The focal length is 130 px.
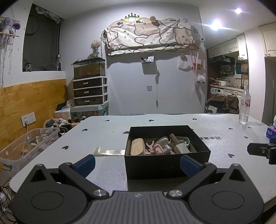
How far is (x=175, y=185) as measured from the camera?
25.6cm

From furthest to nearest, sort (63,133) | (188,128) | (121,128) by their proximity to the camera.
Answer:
(63,133) > (121,128) > (188,128)

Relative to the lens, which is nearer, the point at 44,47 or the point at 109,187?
the point at 109,187

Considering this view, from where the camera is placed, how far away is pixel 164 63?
124.0 cm

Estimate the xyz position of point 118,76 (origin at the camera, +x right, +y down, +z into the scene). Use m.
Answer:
(-0.210, -0.542, 1.332)

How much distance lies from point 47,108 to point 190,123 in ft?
4.151

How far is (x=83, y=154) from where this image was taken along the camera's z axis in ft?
1.272

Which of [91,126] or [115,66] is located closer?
[91,126]

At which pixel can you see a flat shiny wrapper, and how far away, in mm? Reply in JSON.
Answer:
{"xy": [108, 152], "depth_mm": 402}

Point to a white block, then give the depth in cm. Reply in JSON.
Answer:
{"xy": [181, 148], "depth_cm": 35.0}

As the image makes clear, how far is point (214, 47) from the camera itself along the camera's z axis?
8.039 feet

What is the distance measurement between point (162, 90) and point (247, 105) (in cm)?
92.8

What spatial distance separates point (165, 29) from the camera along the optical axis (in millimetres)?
1078

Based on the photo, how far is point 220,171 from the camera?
0.259ft

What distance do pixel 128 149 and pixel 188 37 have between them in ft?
4.478

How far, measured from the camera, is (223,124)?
588mm

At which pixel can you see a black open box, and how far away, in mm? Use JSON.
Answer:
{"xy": [165, 168], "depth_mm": 268}

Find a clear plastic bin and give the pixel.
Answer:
(26, 146)

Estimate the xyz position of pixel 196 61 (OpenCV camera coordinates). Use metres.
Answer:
(0.648, -0.711, 1.179)

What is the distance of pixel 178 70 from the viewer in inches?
49.42

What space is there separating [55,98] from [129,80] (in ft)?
2.818
